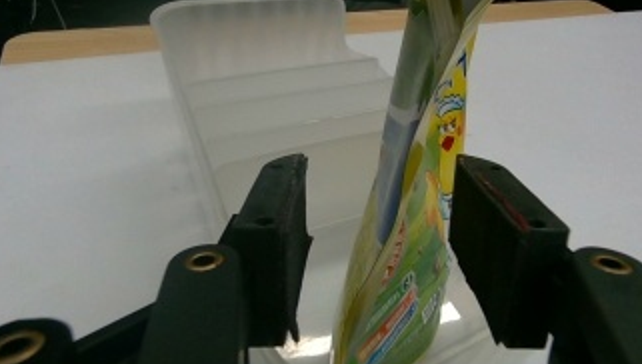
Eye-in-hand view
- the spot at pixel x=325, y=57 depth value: 11.8 inches
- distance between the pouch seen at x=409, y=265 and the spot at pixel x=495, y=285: 3.0 inches
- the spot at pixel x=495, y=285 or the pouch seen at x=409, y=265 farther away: The pouch seen at x=409, y=265
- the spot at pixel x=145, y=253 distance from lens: 9.2 inches
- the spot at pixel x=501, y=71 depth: 16.4 inches
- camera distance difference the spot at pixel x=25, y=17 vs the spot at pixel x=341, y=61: 45.4 inches
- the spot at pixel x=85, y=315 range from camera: 8.1 inches
